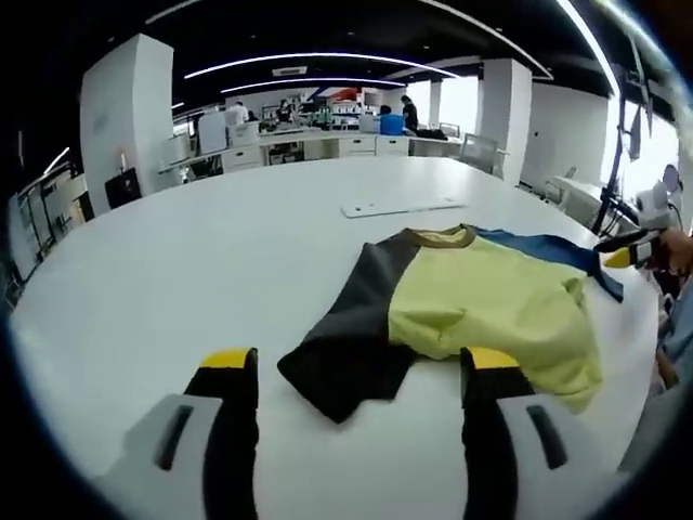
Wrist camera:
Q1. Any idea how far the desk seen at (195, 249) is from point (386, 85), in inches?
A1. around 289.1 in

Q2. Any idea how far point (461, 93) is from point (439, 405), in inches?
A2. around 245.3 in

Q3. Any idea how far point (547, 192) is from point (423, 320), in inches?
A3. around 129.2 in

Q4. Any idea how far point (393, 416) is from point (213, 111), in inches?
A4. around 95.4 in

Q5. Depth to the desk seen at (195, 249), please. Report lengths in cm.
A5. around 34.3 cm

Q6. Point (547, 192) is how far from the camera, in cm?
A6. around 216.3 cm

